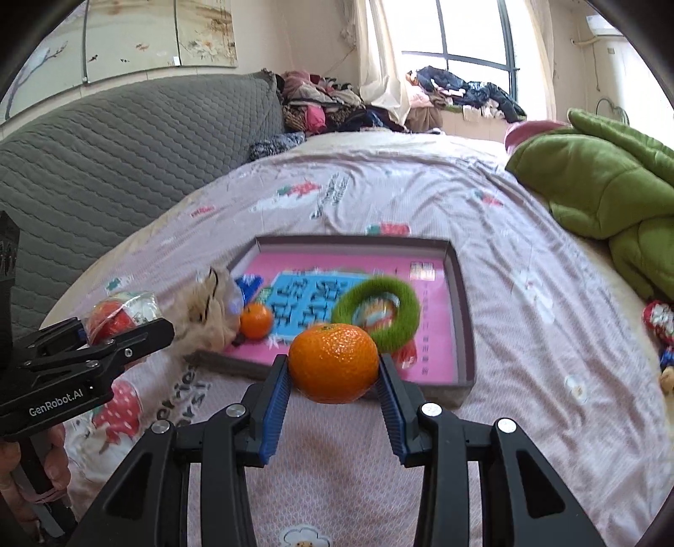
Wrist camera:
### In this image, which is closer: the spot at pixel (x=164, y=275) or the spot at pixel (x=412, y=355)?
The spot at pixel (x=412, y=355)

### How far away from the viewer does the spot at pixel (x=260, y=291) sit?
Around 12.9 inches

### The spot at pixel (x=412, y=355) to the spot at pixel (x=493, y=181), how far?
Around 23.3 inches

